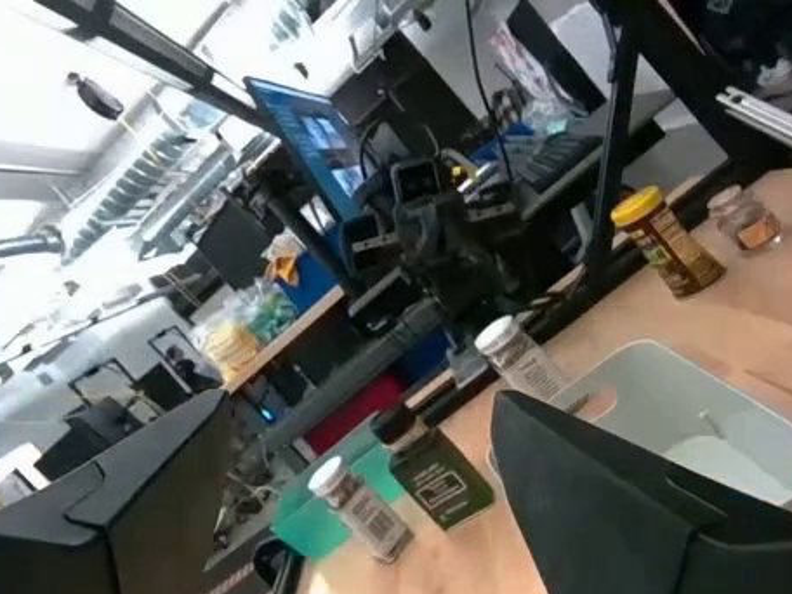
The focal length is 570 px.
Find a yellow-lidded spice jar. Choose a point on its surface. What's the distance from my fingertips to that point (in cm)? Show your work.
Where the fingertips would meet: at (367, 416), depth ≈ 11.0 cm
Yellow-lidded spice jar: at (683, 261), depth ≈ 53.1 cm
Forward = object depth - fingertip depth = 53.1 - 11.0 = 42.1 cm
Right of the fingertips ≈ 34.0 cm
Down from the fingertips ≈ -7.3 cm
Distance = √(forward² + right² + down²) = √(42.1² + 34.0² + (-7.3)²) = 54.6 cm
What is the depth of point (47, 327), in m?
5.010
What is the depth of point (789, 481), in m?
0.292
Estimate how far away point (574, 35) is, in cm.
455.5
